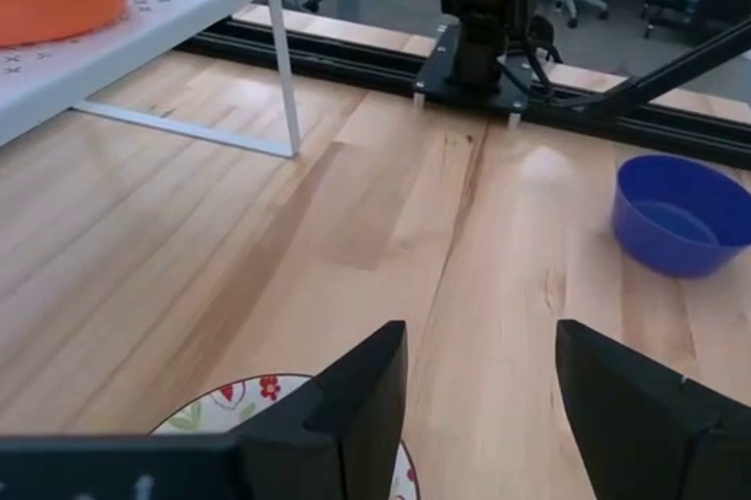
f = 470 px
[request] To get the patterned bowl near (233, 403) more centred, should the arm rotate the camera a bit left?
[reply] Yes.
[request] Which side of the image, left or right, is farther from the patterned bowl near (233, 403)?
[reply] Right.
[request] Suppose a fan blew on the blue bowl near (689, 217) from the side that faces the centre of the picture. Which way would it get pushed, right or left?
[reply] Right.
